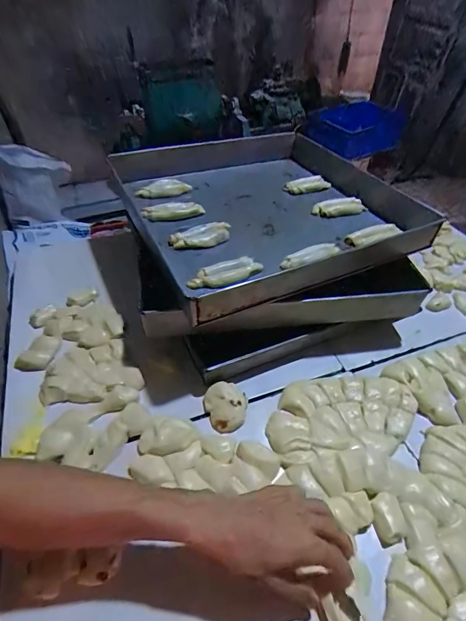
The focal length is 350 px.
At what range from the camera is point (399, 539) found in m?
0.393

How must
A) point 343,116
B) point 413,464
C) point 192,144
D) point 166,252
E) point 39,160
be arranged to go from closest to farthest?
1. point 413,464
2. point 166,252
3. point 192,144
4. point 343,116
5. point 39,160

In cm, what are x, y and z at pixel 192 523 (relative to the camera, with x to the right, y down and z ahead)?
(-3.6, 18.9, 31.4)

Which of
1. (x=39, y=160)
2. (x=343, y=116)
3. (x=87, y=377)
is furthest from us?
(x=39, y=160)

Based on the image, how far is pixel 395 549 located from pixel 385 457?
0.099m

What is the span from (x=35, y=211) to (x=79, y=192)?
0.835 ft

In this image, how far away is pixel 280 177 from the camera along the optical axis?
0.893 m

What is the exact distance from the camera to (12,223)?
5.734 feet

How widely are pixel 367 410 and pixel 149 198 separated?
0.541 m

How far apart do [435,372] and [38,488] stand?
0.544m

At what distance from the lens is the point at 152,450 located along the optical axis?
44.7 centimetres

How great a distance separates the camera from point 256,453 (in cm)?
45.5

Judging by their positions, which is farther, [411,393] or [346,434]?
[411,393]

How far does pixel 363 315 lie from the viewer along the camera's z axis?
561 millimetres

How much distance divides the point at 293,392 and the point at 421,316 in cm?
30.7

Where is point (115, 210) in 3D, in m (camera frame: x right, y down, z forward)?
(-0.697, -0.594, 2.097)

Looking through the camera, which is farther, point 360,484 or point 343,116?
point 343,116

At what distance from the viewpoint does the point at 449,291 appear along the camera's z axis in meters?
0.692

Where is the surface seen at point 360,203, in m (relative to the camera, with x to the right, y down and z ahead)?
(0.256, -0.215, 0.709)

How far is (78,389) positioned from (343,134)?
0.894 m

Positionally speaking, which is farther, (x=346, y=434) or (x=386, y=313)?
(x=386, y=313)

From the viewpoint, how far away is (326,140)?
939mm

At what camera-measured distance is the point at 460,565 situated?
1.209 feet
